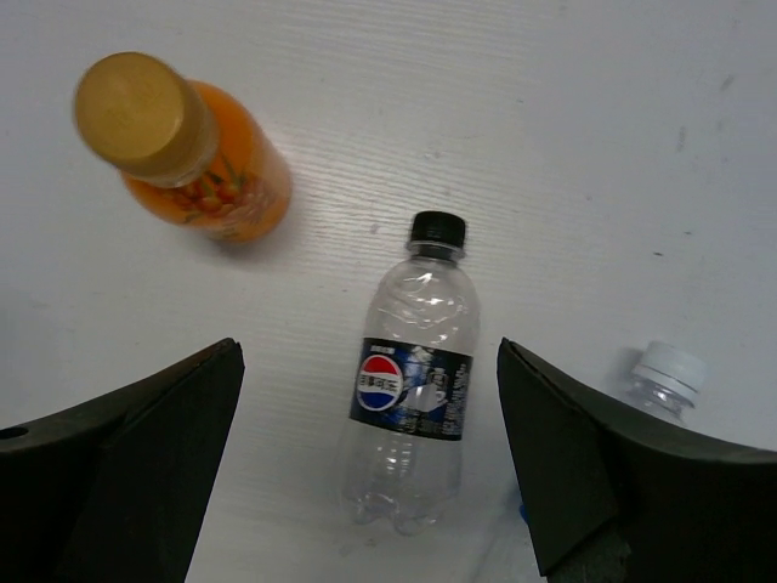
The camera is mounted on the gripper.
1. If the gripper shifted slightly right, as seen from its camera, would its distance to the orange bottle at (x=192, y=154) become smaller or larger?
larger
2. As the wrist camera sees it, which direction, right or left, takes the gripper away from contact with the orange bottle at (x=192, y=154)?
right
